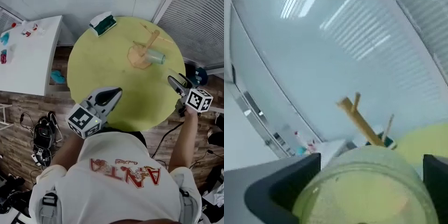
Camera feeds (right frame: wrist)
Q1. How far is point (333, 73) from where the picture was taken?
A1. It's roughly 73.0 cm from the lens.

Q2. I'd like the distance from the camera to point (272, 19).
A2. Estimated at 79.0 cm.

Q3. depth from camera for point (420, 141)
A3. Approximately 49.4 cm.

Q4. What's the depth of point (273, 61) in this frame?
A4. Roughly 105.0 cm from the viewpoint.

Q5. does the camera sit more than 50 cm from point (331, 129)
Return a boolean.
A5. True

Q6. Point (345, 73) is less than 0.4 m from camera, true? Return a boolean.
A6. False

